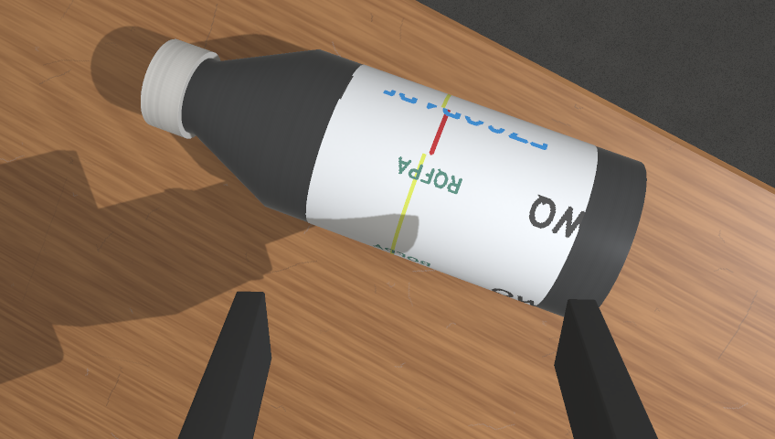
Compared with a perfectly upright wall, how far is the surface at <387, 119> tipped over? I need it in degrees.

58

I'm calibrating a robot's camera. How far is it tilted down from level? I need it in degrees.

78

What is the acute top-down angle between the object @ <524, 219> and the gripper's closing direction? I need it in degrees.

18

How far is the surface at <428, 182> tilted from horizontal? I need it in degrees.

3

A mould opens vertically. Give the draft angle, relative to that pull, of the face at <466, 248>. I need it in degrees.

62

